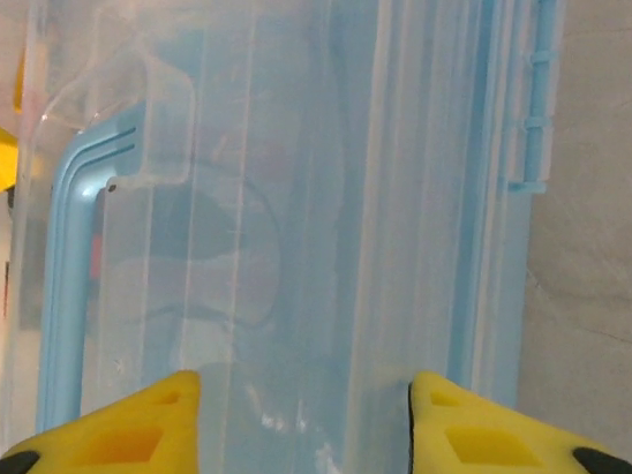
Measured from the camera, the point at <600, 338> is 0.16 m away.
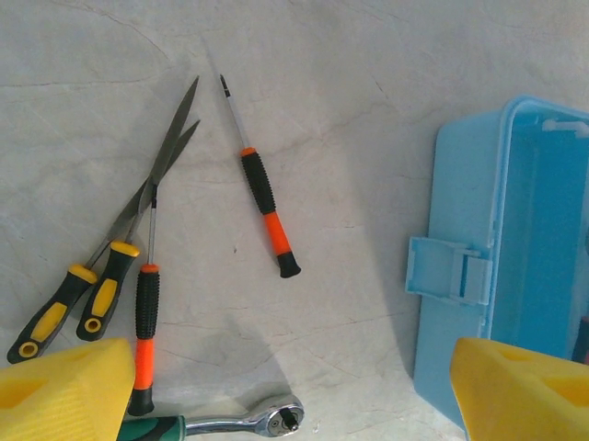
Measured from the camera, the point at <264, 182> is 0.25 m away.
